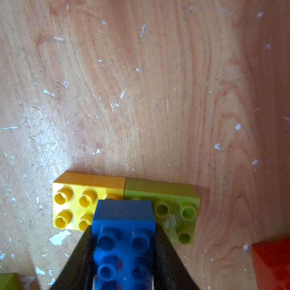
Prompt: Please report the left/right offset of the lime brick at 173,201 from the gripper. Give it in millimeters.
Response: 31 mm to the right

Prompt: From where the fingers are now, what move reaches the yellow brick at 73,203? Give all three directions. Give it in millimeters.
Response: 36 mm to the left, 4 mm up, 19 mm forward

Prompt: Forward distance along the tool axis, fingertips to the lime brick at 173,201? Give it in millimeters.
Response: 16 mm

